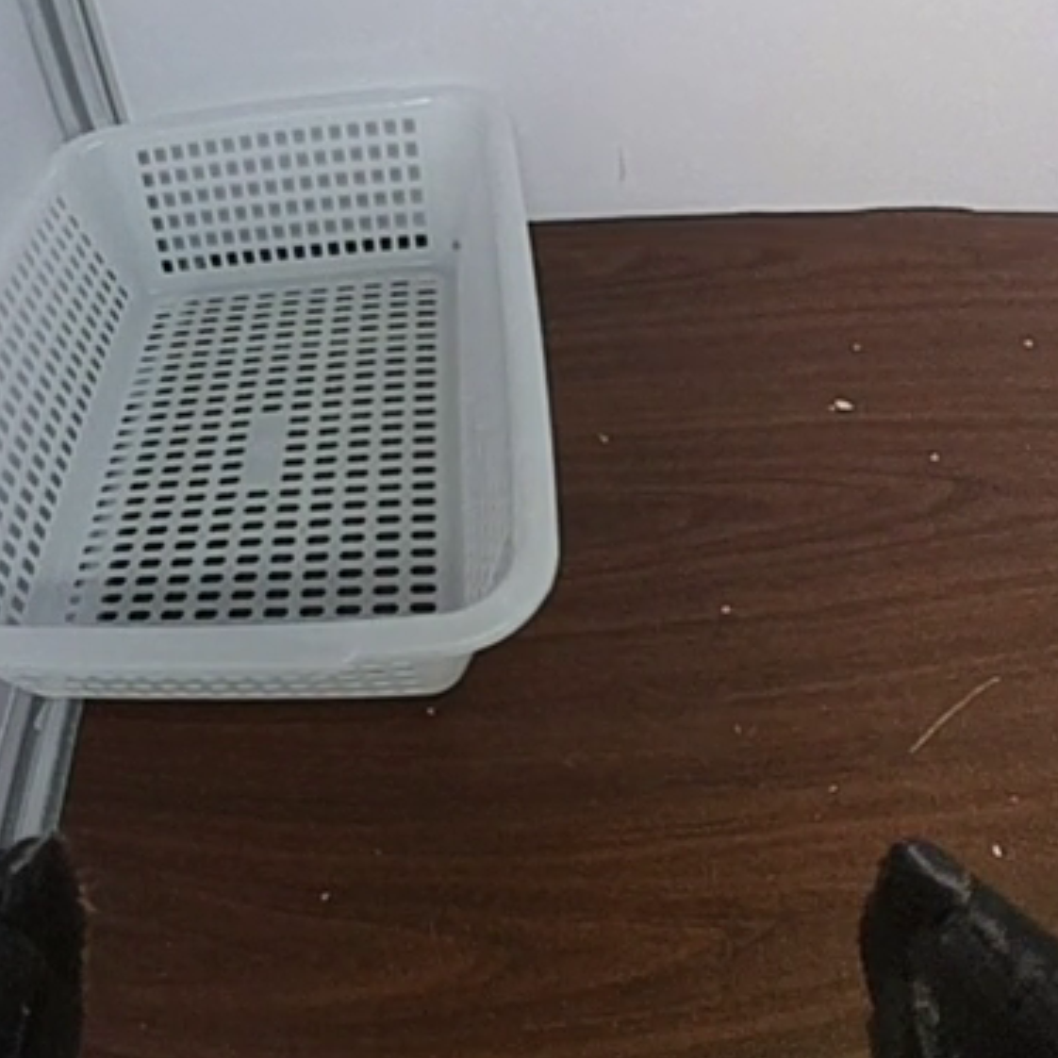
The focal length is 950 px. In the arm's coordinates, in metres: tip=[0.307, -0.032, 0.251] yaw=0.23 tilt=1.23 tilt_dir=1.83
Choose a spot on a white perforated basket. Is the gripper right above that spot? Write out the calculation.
White perforated basket: at (222, 445)
Where the gripper would land: below the image
Gap right in the image ≈ -0.142 m
Gap up in the image ≈ 0.296 m
Image right, in the arm's axes = (cos(yaw), sin(yaw)) = (cos(0.23), sin(0.23)) = (0.974, 0.228)
Image up, in the arm's axes = (-sin(yaw), cos(yaw)) = (-0.228, 0.974)
Move = gap right × image right + gap up × image up = -0.142 × (0.974, 0.228) + 0.296 × (-0.228, 0.974) = (-0.206, 0.256) m
New position = tip + move = (0.307, -0.032) + (-0.206, 0.256) = (0.101, 0.224) m
Distance to move = √((-0.206)² + 0.256²) = 0.329 m
Lined up (within 0.02 m)? 0.329 ≥ 0.02, so no
